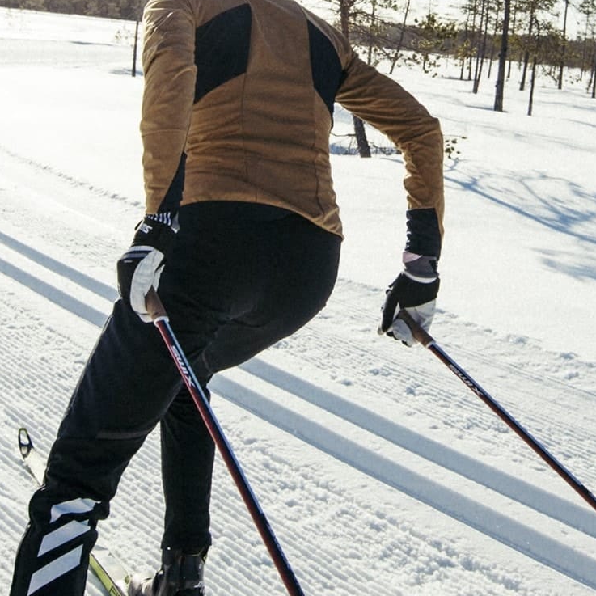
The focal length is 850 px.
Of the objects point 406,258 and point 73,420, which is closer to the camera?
point 73,420

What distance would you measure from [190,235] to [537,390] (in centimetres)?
282

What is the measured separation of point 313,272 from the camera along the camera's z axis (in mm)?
1969

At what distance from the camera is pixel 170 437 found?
7.11ft

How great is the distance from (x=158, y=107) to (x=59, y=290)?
11.9ft

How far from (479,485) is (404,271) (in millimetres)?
1099

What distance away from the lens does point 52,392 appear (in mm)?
3726

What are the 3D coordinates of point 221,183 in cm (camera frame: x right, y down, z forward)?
(-17, -25, 184)

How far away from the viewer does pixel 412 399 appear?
12.8 feet

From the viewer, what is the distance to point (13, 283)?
520 cm

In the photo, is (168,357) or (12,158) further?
(12,158)

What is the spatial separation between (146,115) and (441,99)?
3347 centimetres

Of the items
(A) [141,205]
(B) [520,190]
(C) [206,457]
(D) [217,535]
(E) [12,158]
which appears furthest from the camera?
(B) [520,190]

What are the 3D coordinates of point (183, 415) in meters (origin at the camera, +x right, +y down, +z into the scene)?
(-0.29, 0.30, 2.14)

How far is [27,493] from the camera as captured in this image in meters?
2.86

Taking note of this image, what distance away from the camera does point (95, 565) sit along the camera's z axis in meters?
2.47

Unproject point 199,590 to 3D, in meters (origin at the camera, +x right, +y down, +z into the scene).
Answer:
(-0.25, 0.75, 2.16)

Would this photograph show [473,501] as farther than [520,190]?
No

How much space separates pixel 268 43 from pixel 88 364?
793mm

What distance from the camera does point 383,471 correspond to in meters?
3.24

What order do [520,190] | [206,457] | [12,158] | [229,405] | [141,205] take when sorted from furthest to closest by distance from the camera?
[520,190] → [12,158] → [141,205] → [229,405] → [206,457]

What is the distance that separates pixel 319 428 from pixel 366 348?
105 centimetres

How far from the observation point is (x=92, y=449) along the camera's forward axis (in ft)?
5.51
